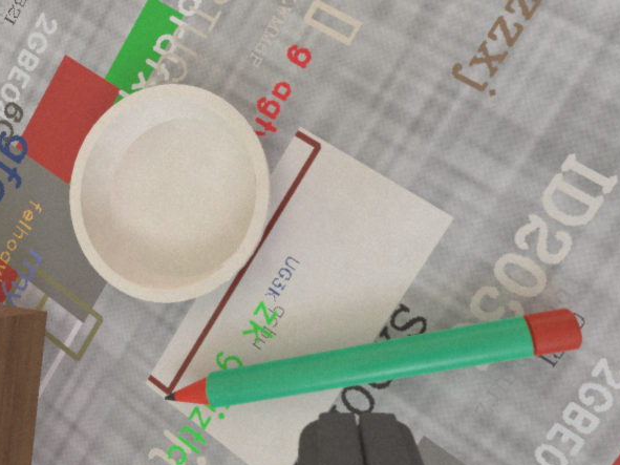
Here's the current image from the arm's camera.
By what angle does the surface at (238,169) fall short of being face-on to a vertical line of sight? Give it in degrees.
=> 0°
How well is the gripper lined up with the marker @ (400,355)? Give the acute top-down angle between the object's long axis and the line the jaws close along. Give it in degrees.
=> 13°
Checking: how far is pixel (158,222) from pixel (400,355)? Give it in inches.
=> 4 inches
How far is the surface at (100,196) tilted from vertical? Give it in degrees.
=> 26°
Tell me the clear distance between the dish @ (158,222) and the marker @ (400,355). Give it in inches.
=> 1 inch
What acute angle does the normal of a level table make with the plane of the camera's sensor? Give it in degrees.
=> 77°
